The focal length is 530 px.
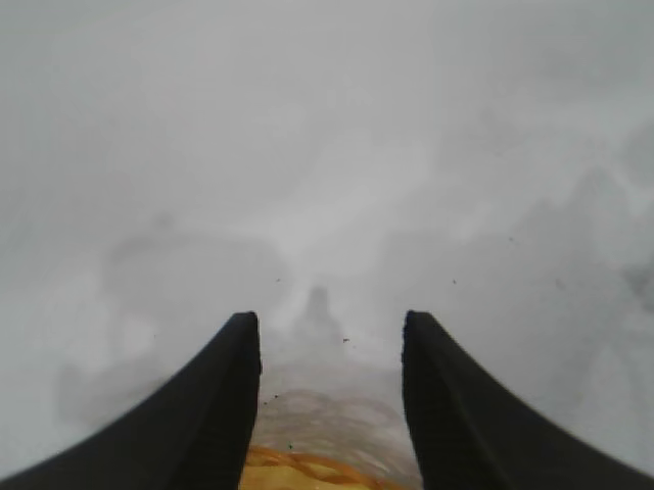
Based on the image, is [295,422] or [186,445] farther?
[295,422]

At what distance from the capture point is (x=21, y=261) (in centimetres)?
23.9

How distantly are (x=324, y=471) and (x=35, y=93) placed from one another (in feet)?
0.73

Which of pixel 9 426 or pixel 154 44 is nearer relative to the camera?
pixel 9 426

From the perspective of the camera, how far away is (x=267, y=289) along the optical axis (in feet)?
0.82

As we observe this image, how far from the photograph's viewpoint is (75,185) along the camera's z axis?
247 millimetres

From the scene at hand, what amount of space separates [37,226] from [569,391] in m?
0.26

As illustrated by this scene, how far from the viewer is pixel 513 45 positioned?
0.29 metres

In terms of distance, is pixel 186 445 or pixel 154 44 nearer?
pixel 186 445

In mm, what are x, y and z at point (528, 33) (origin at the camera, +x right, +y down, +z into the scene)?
(106, -108, 289)

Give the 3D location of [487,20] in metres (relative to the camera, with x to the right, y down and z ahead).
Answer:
(0.084, -0.115, 0.289)

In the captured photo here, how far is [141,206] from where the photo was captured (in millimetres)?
249

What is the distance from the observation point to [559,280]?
26.6cm

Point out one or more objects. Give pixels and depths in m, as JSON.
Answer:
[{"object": "basket", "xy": [308, 472], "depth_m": 0.237}]

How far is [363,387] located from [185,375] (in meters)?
0.17

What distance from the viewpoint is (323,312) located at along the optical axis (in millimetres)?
250

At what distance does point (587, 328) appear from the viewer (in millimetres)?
263

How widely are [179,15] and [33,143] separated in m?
0.10
